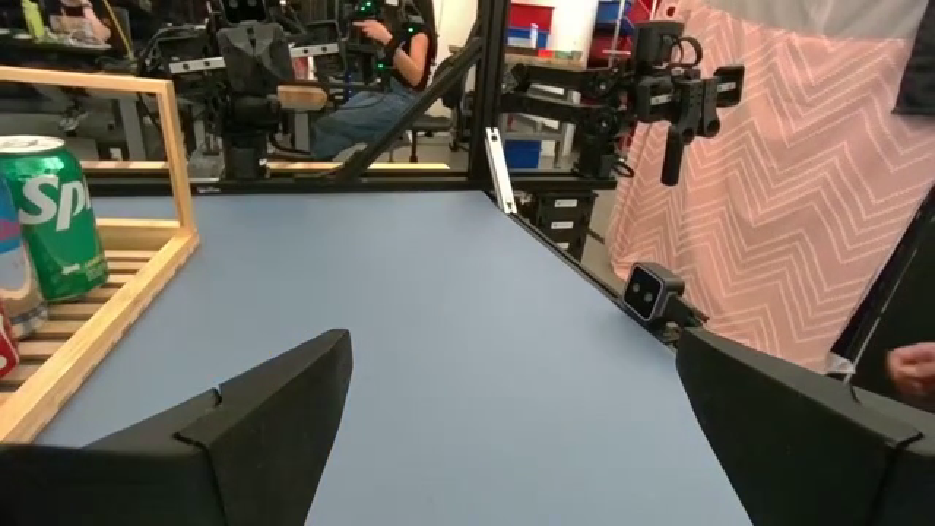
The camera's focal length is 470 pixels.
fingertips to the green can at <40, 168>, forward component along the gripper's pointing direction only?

9.7 in

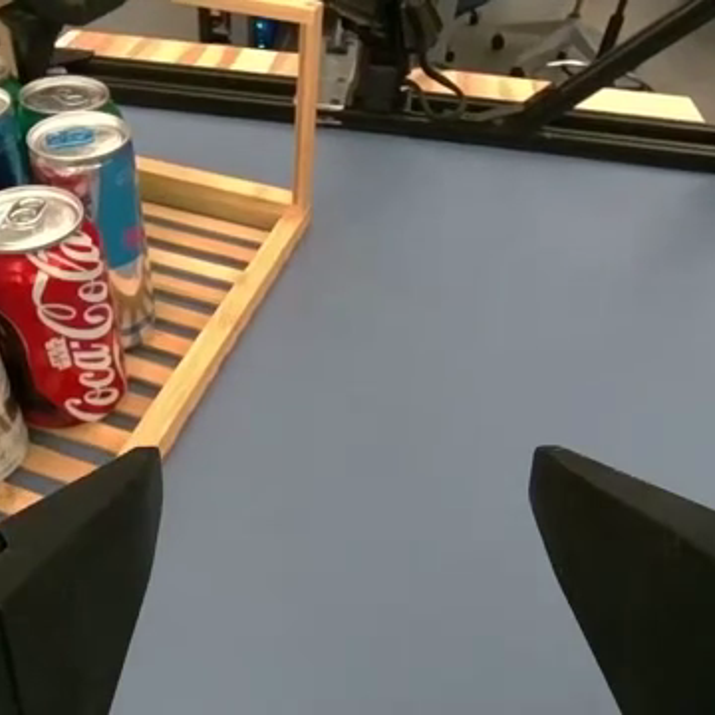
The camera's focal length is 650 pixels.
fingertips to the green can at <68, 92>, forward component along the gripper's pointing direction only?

12.1 in

